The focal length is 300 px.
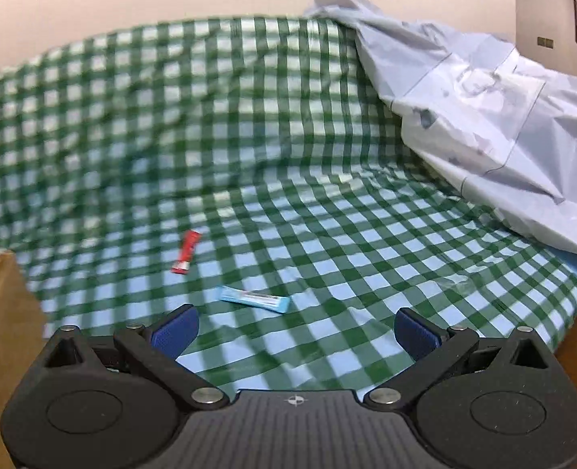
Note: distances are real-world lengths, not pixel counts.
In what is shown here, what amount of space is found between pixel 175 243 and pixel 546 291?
687 millimetres

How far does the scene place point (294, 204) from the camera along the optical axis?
64.8 centimetres

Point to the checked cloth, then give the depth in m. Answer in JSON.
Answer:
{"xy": [259, 148], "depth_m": 0.673}

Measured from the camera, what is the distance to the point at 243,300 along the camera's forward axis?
1.348 feet

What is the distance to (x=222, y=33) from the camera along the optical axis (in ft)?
1.90

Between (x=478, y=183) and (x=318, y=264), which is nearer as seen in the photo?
(x=318, y=264)

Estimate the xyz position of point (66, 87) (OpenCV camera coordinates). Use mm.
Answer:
(-494, -327, 473)

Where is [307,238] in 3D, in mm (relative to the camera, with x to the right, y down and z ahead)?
(34, 7, 545)

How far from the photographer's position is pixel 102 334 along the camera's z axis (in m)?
0.35

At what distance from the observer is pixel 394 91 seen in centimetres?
68.9

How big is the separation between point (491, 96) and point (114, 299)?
101.8cm

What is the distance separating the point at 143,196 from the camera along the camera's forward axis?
1.971 ft

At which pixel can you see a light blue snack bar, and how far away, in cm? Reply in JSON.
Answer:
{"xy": [253, 299], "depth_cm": 41.0}

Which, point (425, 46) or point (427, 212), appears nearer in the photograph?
point (427, 212)

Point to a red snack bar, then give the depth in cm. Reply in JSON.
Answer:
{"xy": [186, 251], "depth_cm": 49.7}

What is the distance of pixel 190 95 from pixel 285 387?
0.59 metres

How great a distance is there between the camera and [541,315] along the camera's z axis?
342mm

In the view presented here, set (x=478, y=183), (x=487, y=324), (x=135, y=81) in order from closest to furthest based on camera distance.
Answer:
(x=487, y=324) → (x=135, y=81) → (x=478, y=183)

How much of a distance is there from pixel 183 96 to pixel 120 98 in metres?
0.14

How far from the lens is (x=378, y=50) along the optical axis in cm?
67.5

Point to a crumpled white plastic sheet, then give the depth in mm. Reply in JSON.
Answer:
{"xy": [501, 128], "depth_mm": 641}
